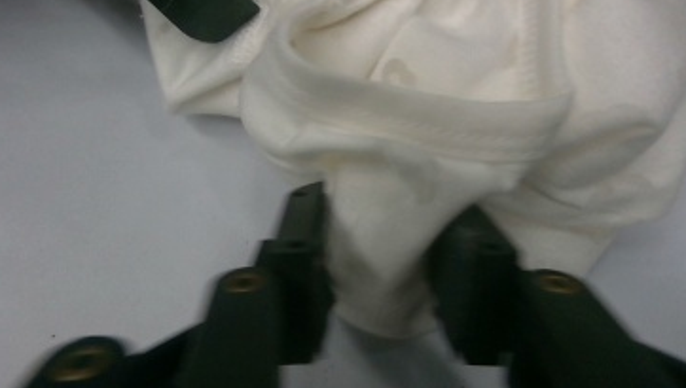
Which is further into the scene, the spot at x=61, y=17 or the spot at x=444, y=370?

Farther: the spot at x=61, y=17

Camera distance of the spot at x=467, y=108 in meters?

The camera is 0.071 m from the spot at x=467, y=108.

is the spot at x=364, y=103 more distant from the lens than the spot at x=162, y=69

No

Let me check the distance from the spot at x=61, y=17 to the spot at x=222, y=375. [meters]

Just about 0.182 m.

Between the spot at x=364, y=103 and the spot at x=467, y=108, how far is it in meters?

approx 0.018 m

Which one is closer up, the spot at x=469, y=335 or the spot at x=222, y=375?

It looks like the spot at x=222, y=375 is nearer.

